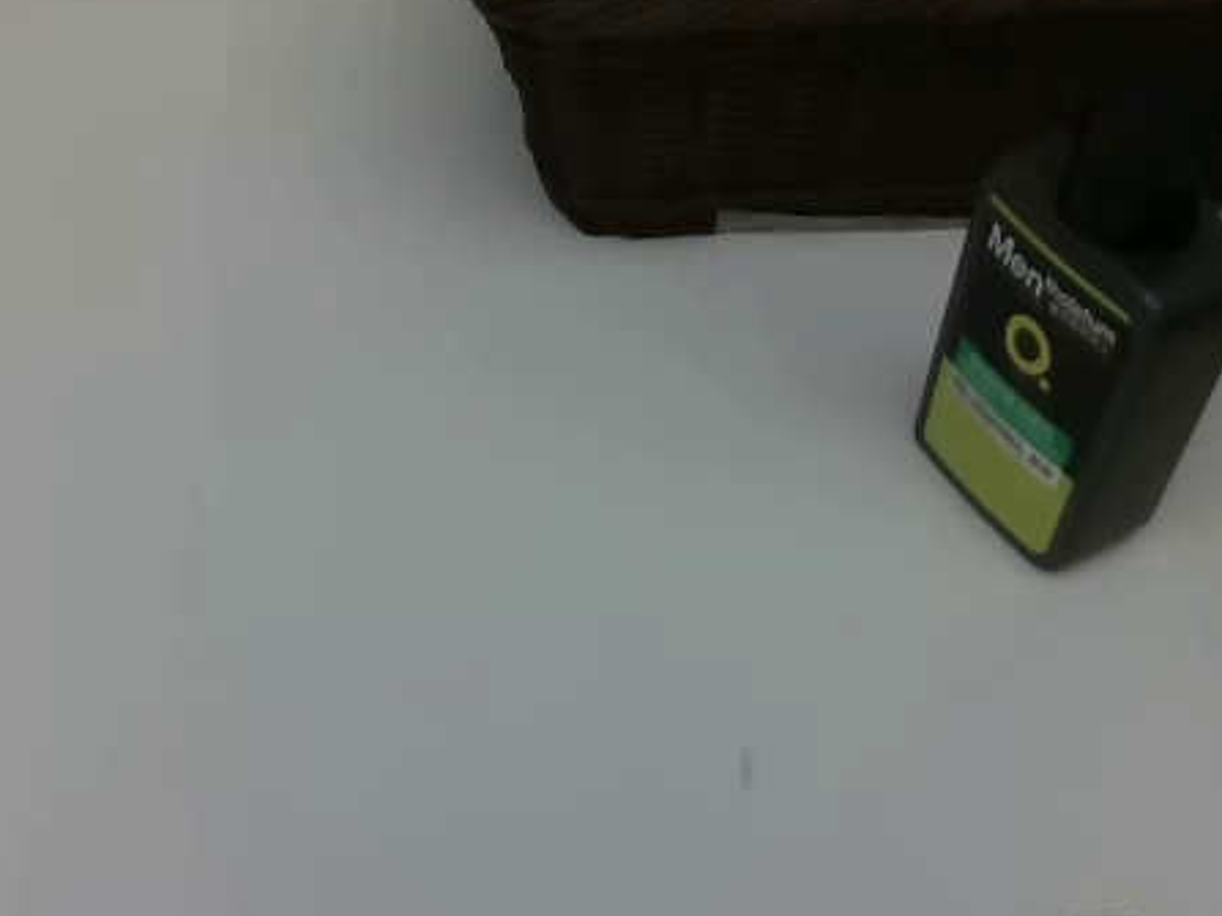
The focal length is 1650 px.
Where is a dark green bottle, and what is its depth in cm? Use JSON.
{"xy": [1105, 291], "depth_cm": 36.5}
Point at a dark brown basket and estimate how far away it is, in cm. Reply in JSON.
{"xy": [703, 64], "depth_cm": 45.8}
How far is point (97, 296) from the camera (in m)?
0.508
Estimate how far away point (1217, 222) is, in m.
0.370
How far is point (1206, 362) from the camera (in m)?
0.379
